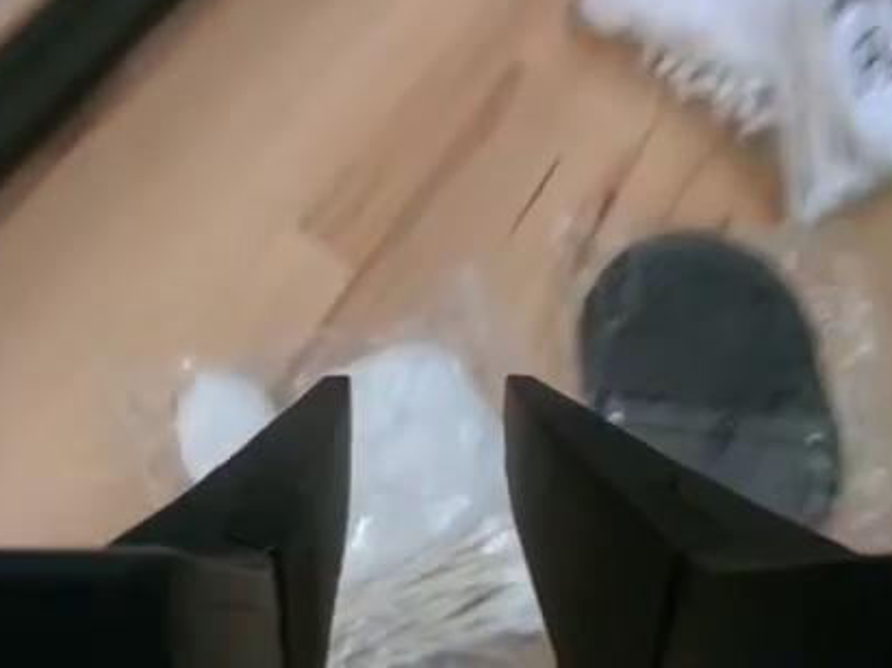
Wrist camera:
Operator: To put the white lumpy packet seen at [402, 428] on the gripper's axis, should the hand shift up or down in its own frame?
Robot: down
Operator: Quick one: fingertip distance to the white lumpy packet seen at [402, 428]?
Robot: 2.3 inches
